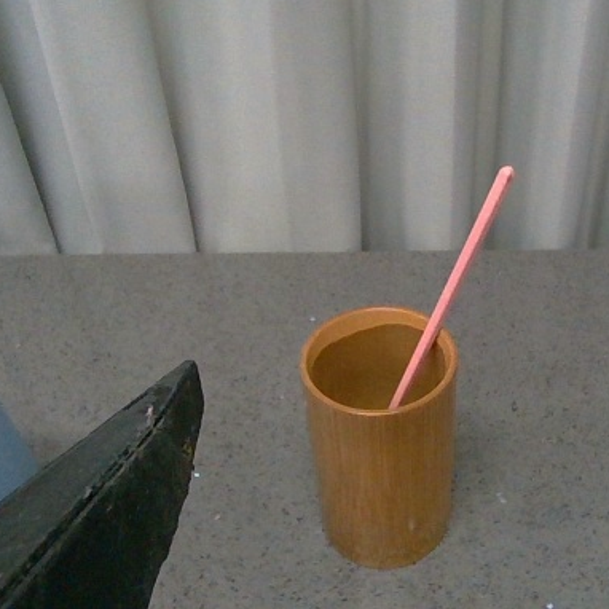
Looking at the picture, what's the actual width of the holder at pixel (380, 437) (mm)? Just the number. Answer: 75
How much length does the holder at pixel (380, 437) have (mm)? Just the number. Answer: 146
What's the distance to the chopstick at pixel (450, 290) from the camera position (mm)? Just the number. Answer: 330
